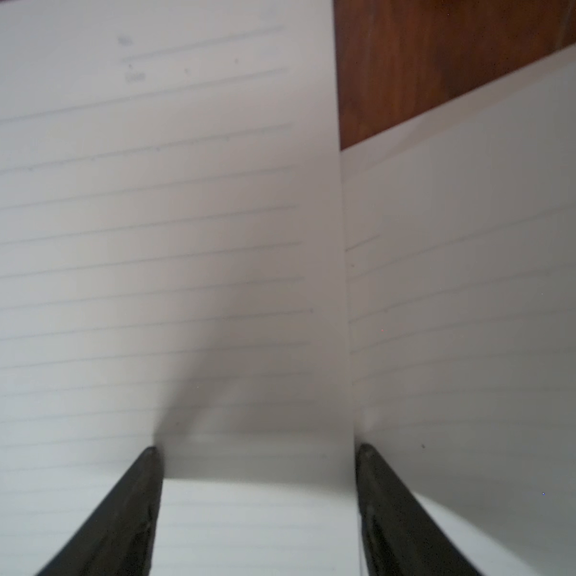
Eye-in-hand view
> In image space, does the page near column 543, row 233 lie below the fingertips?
no
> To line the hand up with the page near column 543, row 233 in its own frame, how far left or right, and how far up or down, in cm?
6.4 cm to the right; 6.4 cm up
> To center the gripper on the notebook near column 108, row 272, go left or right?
left
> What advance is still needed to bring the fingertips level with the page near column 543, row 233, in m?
0.010 m
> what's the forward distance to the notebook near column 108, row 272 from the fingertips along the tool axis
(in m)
0.013 m
